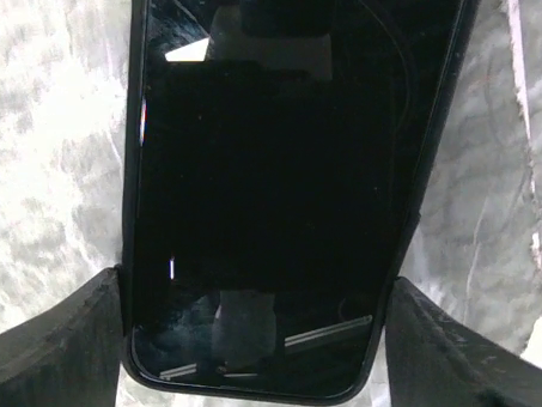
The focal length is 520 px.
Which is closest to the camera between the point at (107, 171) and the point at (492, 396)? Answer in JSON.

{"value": "point at (492, 396)"}

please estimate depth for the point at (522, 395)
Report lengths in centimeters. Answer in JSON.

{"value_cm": 7}

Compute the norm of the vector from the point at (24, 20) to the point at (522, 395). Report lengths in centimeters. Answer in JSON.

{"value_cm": 13}

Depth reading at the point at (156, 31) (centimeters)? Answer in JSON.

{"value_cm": 12}

